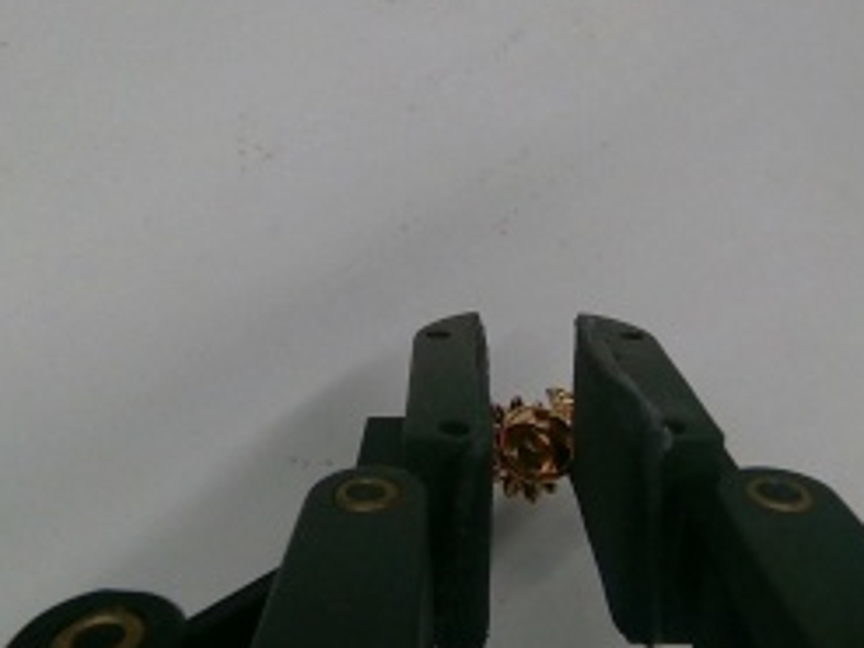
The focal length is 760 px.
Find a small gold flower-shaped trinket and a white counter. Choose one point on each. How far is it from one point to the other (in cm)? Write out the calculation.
Small gold flower-shaped trinket: pixel (533, 443), depth ≈ 10.3 cm
White counter: pixel (85, 218), depth ≈ 13.6 cm
Offset across the image ≈ 8.6 cm
Depth offset = 13.6 - 10.3 = 3.3 cm
Distance = sqrt(offset across the image^2 + depth offset^2) = sqrt(8.6^2 + 3.3^2) = 9.2 cm
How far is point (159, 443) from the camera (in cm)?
12.1
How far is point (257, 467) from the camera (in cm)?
12.1
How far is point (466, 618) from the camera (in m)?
0.083
